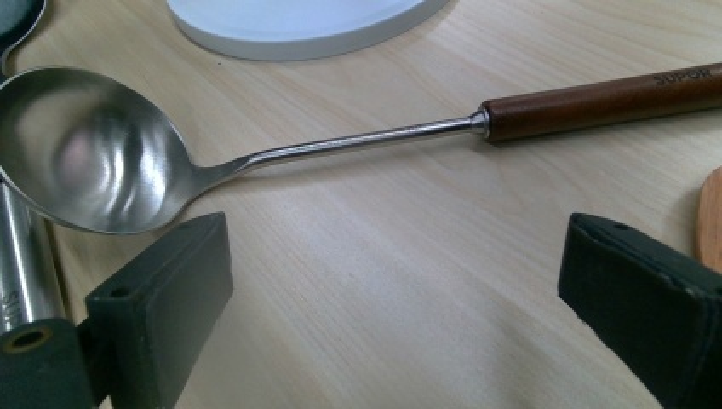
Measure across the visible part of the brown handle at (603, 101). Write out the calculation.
Actual size ≈ 1.7 cm
Endpoints: (601, 82), (607, 122)
Size in the image = √((607 − 601)² + (122 − 82)²) = 40 px
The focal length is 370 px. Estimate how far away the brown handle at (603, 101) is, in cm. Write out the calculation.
Depth = focal length × actual size ÷ size in the image = 370 × 1.7 ÷ 40 = 15.7 cm
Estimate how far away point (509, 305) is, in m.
0.125
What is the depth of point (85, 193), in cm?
13.4
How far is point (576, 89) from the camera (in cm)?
15.0
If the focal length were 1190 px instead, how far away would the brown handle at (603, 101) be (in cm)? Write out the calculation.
Depth = focal length × actual size ÷ size in the image = 1190 × 1.7 ÷ 40 = 50.6 cm
